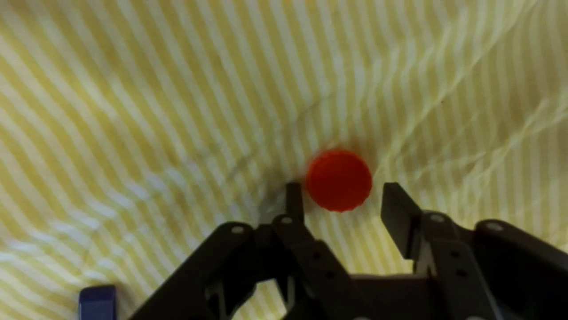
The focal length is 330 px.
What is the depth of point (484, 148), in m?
0.17
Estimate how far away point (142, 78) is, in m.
0.12
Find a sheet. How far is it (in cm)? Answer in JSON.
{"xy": [133, 134], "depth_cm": 12.9}
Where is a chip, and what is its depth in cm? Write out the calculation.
Location: (339, 180)
Edge pixels: (307, 170), (370, 191)
Span in the image = √((370 − 307)² + (191 − 170)²) = 66 px
True span ≈ 3.3 cm
Distance = focal length × true span / span in the image = 330 × 3.3 / 66 = 16.5 cm
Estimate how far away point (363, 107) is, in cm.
14.9
